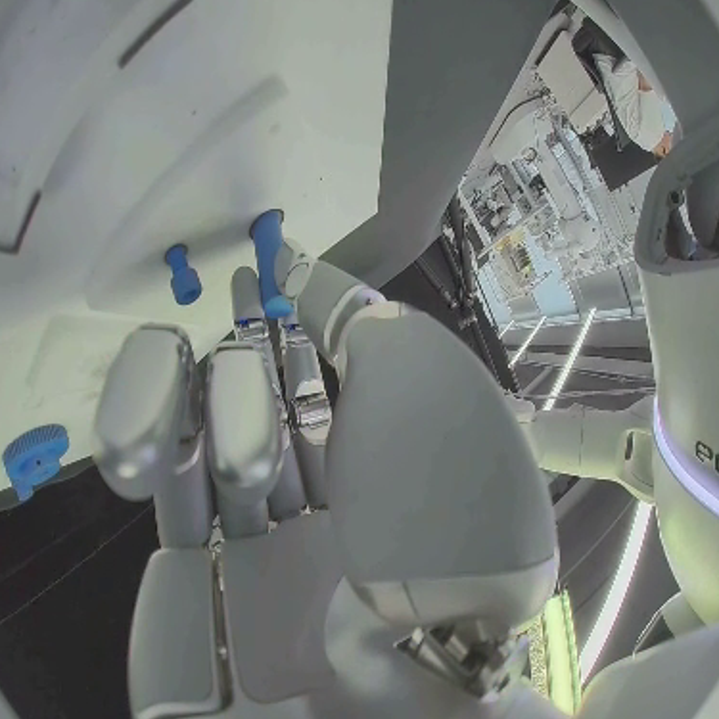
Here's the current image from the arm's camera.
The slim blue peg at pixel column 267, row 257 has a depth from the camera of 12cm.
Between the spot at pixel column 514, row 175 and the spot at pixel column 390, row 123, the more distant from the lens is the spot at pixel column 514, row 175.
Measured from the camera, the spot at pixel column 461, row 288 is 68cm away.
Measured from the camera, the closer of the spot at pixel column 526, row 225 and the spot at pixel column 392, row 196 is the spot at pixel column 392, row 196.
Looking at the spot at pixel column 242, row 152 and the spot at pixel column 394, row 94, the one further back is the spot at pixel column 394, row 94.
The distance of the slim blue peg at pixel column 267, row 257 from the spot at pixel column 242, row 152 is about 5cm.
